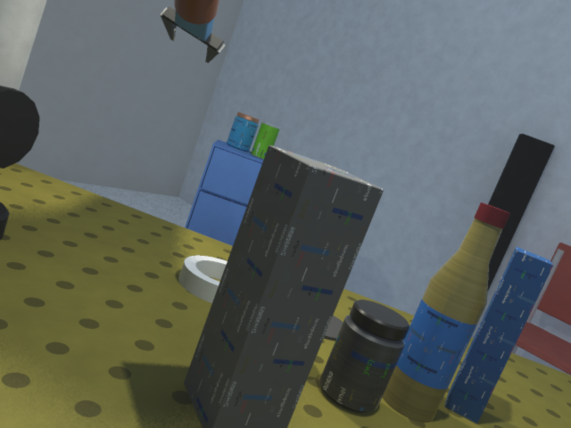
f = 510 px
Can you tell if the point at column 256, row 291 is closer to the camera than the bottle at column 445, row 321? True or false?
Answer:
True.
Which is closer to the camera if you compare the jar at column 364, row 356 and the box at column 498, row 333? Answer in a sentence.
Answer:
It looks like the jar is nearer.
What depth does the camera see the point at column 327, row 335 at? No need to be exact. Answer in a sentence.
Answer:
I'd estimate 0.65 m.
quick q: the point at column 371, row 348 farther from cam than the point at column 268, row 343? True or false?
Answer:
True.
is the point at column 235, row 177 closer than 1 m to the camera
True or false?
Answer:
False.
